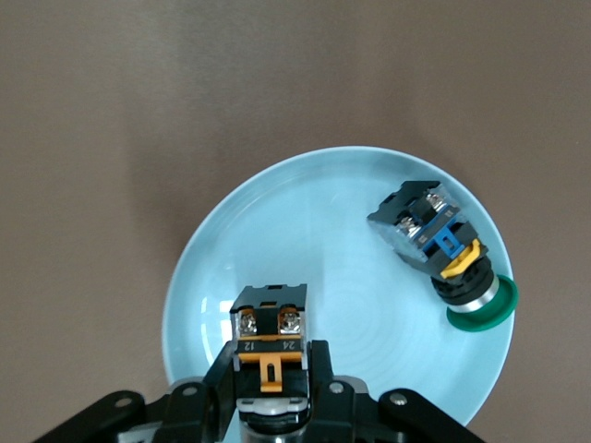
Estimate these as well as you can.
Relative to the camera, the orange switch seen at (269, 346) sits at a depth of 14.0 cm.
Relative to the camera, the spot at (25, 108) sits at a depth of 16.2 cm.
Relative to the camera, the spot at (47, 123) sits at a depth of 16.5 cm.
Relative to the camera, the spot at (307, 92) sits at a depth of 17.9 cm.
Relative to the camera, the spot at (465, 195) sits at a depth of 17.8 cm.
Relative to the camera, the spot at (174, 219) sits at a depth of 17.9 cm.
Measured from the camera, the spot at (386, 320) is 20.2 cm away.
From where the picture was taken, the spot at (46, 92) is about 16.3 cm away.
